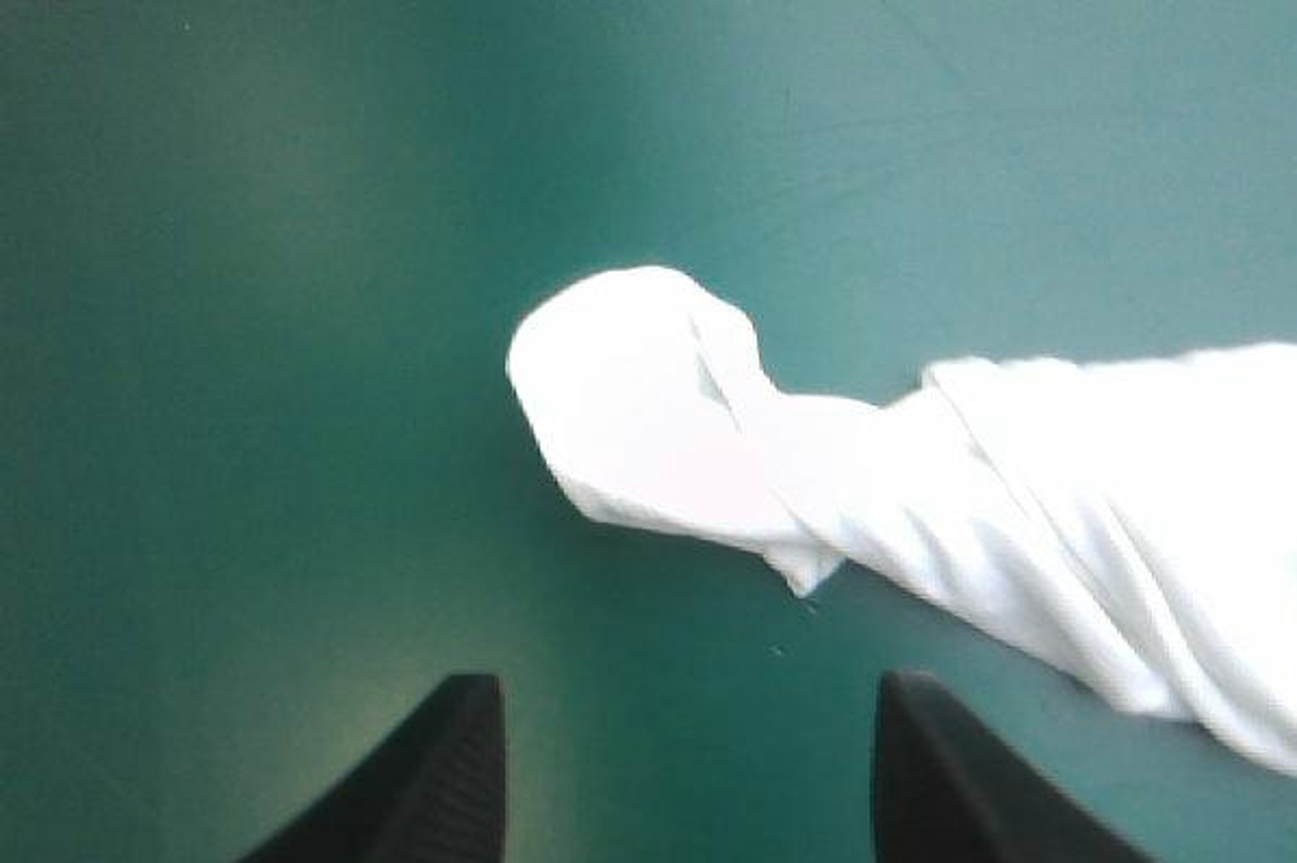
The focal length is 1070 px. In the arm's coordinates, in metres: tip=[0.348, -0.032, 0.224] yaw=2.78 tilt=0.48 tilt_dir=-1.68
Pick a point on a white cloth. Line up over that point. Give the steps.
White cloth: pixel (1163, 525)
Going straight down, the gripper lands at: (772, 651)
Error right in the picture ≈ 0.087 m
Error up in the picture ≈ 0.028 m
Picture right, in the arm's axes = (cos(yaw), sin(yaw)) = (cos(2.78), sin(2.78)) = (-0.935, 0.354)
Picture up, in the arm's axes = (-sin(yaw), cos(yaw)) = (-0.354, -0.935)
Move = error right · picture right + error up · picture up = 0.087 · (-0.935, 0.354) + 0.028 · (-0.354, -0.935) = (-0.091, 0.005) m
Goal = tip + move = (0.348, -0.032) + (-0.091, 0.005) = (0.257, -0.027) m
Distance to move = √((-0.091)² + 0.005²) = 0.091 m
Already lined up (within 0.02 m)? 0.091 ≥ 0.02, so no
